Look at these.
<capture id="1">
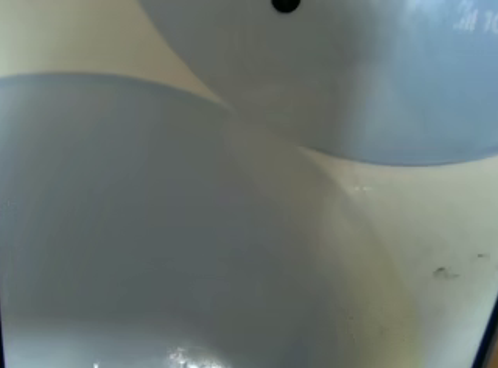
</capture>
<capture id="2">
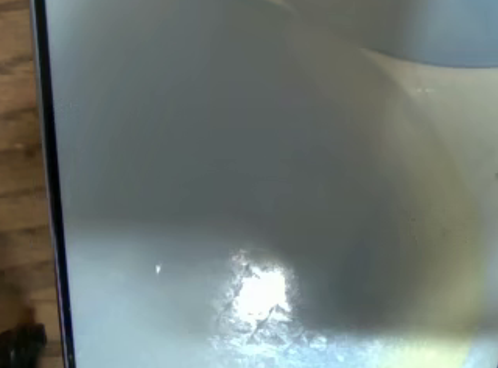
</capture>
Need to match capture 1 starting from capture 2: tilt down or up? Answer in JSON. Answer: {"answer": "up"}
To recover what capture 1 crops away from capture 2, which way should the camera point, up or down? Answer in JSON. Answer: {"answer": "down"}
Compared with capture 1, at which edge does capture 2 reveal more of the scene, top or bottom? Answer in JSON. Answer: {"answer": "bottom"}
